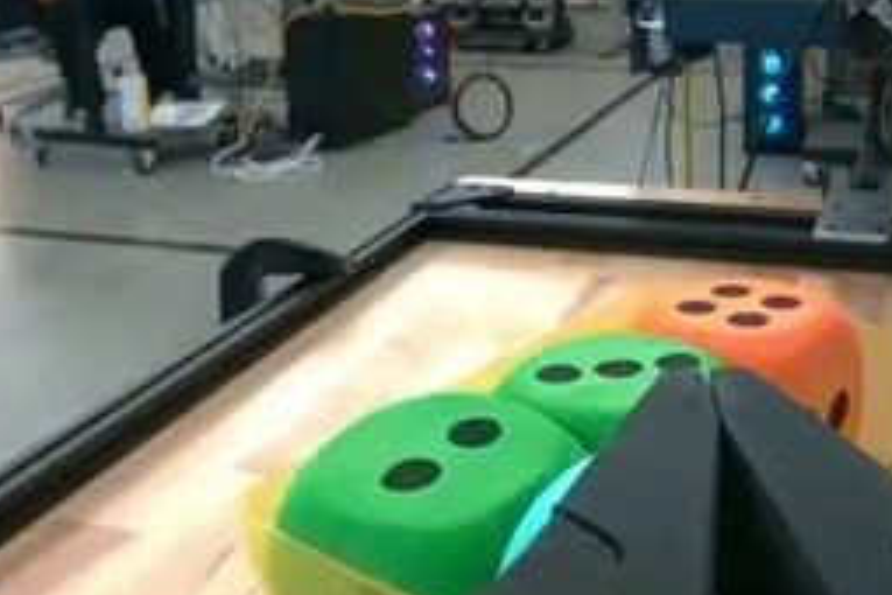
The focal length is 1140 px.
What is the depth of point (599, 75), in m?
5.91
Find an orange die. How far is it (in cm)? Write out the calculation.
Location: (774, 327)
Opposite edges: (678, 287), (863, 378)
Apparent size = sqrt((863 - 678)^2 + (378 - 287)^2) = 206 px
Actual size ≈ 8.5 cm
Distance = focal length * actual size / apparent size = 1140 * 8.5 / 206 = 47.0 cm
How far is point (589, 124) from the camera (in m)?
4.97
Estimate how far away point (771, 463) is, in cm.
8.4
